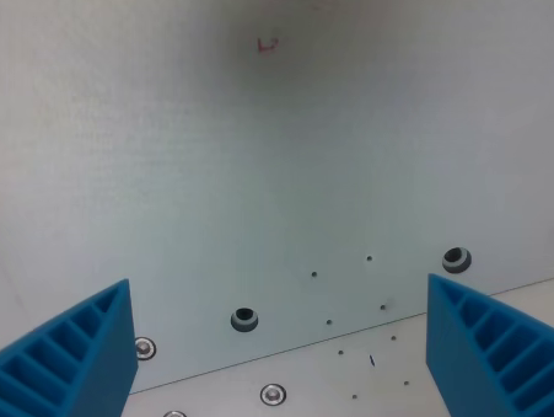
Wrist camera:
Guess how far the spot at column 248, row 26 is from the lens.
About 12.4 in from the camera.
pale table visible?
Yep
